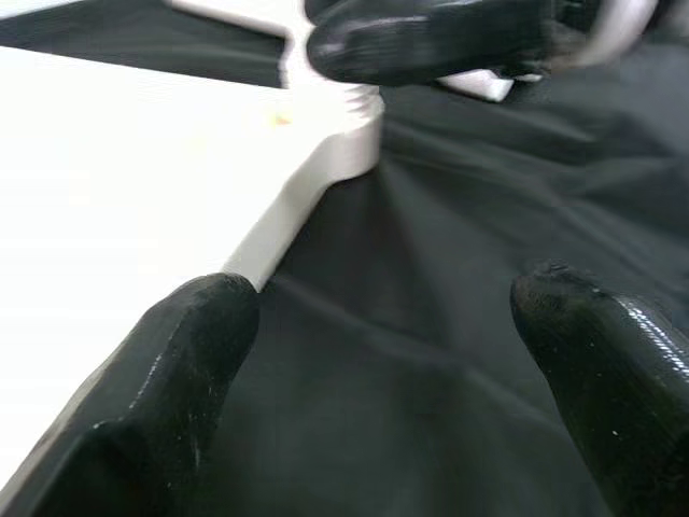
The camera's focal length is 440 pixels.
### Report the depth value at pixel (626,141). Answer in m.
0.265 metres

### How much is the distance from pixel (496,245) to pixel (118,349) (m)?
0.171 metres

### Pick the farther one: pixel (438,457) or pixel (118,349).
pixel (438,457)

